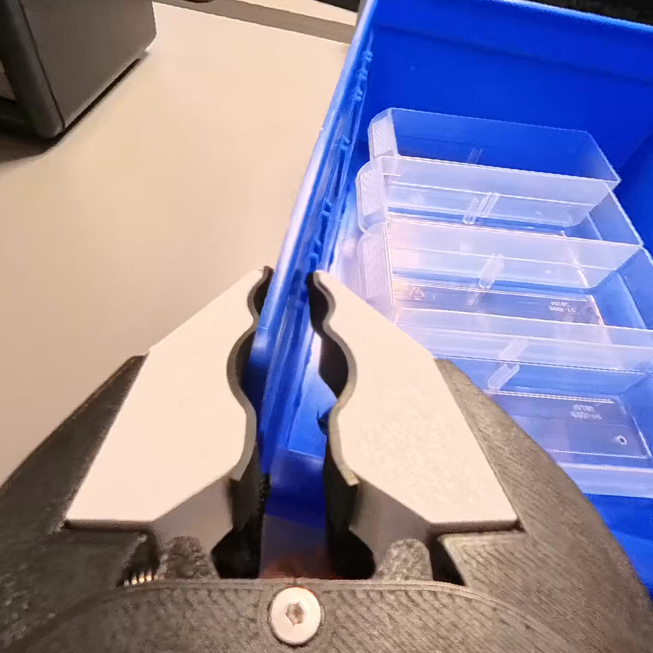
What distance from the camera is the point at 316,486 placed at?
134 mm

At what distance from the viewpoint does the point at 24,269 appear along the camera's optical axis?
0.733ft

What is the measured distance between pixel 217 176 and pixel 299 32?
246 millimetres

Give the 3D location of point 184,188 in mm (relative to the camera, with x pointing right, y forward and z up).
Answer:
(-95, 279, 92)

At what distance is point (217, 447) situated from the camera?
7.4 cm

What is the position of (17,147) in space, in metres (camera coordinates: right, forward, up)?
(-0.210, 0.276, 0.122)

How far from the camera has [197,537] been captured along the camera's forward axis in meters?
0.068

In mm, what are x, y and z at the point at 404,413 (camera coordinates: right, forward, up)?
(14, 85, -16)

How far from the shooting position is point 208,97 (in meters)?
0.343

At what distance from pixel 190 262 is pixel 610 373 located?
0.225m

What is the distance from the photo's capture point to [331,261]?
0.827 ft

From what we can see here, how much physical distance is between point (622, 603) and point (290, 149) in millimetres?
317

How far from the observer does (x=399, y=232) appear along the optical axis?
0.805ft

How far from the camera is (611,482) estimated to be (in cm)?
18.6

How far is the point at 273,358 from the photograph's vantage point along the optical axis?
0.117 m
